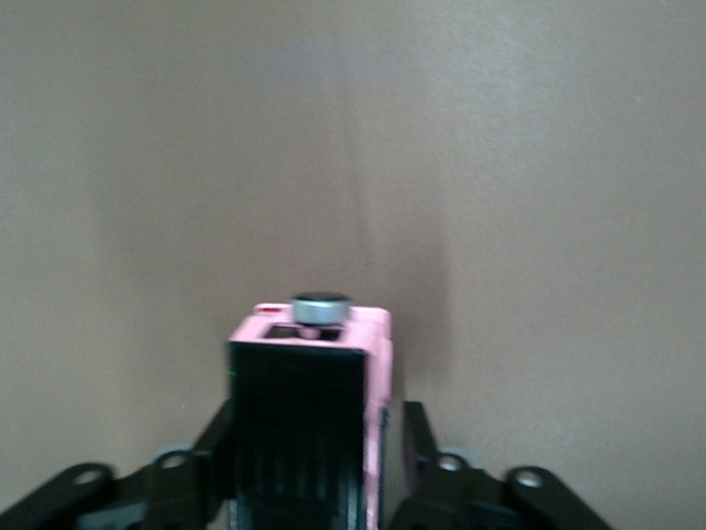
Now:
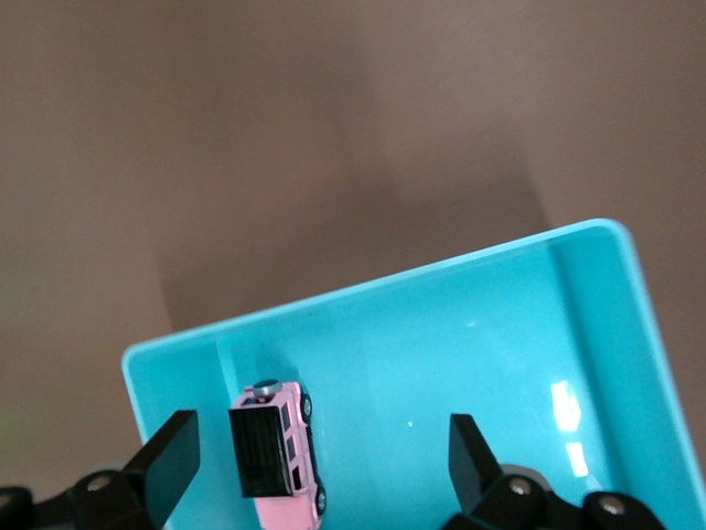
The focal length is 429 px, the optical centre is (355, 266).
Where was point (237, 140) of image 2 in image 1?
[231, 320]
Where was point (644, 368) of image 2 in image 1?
out of view
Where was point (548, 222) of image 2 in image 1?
out of view
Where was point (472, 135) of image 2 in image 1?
out of view
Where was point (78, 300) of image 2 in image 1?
out of view
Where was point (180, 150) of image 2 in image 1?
[107, 315]
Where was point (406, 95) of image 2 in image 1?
[605, 296]
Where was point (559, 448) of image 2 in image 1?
out of view
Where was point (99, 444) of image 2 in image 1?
out of view
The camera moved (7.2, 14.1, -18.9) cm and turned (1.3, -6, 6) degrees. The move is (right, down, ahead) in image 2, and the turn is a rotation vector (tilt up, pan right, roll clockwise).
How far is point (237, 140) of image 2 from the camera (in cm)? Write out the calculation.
Match in image 1: (231, 320)
Lens distortion: small
Without the rotation = (231, 320) rotated by (-1.3, 6, -6) degrees = (285, 339)
Disparity in y = 339 - 140 = 199 px
Pixels from centre = 339 - 266 = 73 px
Depth = (focal length · move down - pixels from centre · move ahead) / disparity = (429 · 14.1 - 73 · (-18.9)) / 199 = (6048.9 - (-1379.7)) / 199 = 7428.6 / 199 = 37.3 cm
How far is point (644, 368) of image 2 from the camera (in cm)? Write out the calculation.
Match in image 1: out of view, so can't triangulate
Depth by eye ≈ 24.0 cm
